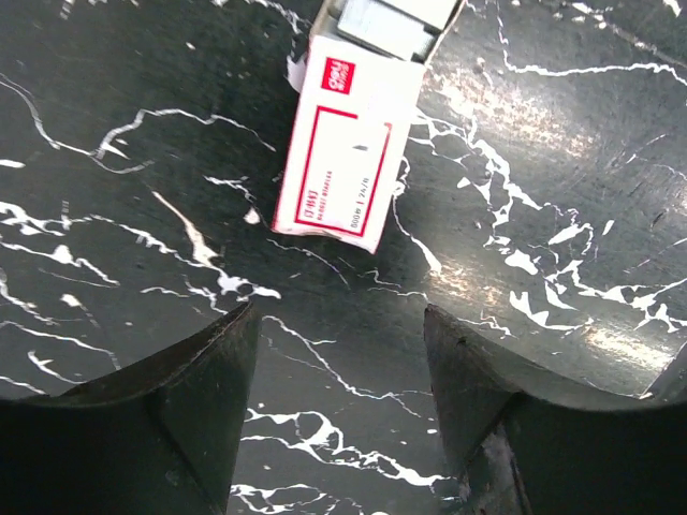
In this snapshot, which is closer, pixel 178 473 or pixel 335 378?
pixel 178 473

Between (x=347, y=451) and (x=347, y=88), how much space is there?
0.551 ft

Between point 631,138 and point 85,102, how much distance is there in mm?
203

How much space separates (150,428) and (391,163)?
111 mm

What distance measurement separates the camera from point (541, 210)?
0.540ft

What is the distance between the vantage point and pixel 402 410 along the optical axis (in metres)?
0.20

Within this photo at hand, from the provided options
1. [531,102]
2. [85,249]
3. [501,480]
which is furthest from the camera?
[85,249]

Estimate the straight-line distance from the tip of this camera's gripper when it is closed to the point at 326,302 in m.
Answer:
0.03

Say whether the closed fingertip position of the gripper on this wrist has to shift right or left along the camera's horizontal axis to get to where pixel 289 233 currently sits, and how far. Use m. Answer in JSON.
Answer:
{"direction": "left", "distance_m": 0.019}

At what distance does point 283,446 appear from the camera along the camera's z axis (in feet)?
0.68

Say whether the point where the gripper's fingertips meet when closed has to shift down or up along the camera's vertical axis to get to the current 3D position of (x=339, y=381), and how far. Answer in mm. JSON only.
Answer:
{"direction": "down", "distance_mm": 36}

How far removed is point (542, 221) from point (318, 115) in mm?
97

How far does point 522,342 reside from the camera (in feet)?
0.61

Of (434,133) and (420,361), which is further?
(420,361)

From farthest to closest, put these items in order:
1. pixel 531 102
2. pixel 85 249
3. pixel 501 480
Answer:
pixel 85 249
pixel 531 102
pixel 501 480

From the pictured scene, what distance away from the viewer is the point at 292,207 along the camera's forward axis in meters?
0.15

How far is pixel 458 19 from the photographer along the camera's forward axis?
14.1 centimetres

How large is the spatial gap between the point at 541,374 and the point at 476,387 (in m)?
0.01

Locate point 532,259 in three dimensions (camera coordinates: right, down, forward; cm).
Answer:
(7.7, -0.1, 17.2)

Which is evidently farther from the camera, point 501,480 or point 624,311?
point 624,311

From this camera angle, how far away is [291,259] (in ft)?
0.57

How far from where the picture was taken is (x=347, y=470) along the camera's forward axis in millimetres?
213

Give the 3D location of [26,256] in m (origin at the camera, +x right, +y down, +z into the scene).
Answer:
(-0.134, -0.002, 0.174)

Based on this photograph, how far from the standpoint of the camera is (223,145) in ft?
0.52

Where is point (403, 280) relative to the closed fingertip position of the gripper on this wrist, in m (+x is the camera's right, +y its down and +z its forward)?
(0.026, -0.011, 0.026)

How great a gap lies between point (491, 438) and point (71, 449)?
0.237ft

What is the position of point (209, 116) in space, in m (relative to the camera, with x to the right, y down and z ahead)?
(-0.050, -0.053, 0.153)
